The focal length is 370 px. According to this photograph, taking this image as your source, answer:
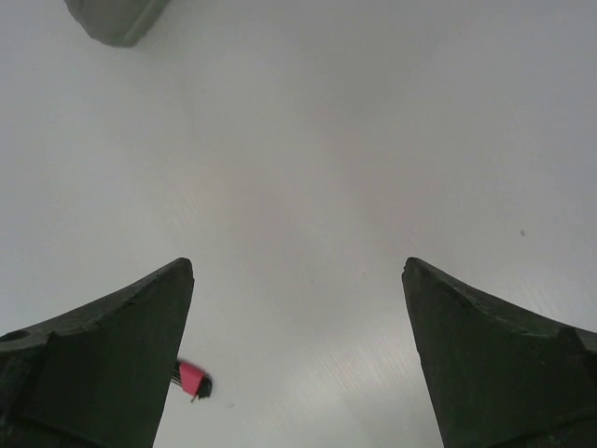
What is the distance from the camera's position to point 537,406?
67mm

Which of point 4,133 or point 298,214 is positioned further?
point 4,133

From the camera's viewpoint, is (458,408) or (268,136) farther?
(268,136)

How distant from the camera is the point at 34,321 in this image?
1.598 ft

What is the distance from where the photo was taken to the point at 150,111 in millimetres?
343

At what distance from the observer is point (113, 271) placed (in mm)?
410

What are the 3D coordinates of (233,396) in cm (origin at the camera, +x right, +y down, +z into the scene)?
(-7.3, 18.5, 38.9)

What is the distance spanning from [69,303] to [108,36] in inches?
12.72

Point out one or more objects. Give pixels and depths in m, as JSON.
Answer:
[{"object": "grey case", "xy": [117, 19], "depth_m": 0.298}]

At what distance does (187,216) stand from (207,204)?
1.05 inches

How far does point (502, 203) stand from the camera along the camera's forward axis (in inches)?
10.02

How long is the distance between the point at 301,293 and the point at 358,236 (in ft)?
0.25

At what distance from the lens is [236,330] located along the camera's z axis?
1.200 ft

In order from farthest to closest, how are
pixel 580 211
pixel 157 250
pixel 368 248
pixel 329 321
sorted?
pixel 157 250, pixel 329 321, pixel 368 248, pixel 580 211

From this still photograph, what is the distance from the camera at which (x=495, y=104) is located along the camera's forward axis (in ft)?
0.80

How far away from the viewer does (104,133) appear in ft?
1.21

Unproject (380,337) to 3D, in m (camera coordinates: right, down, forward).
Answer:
(0.067, 0.097, 0.312)

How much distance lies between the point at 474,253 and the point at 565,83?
0.406ft
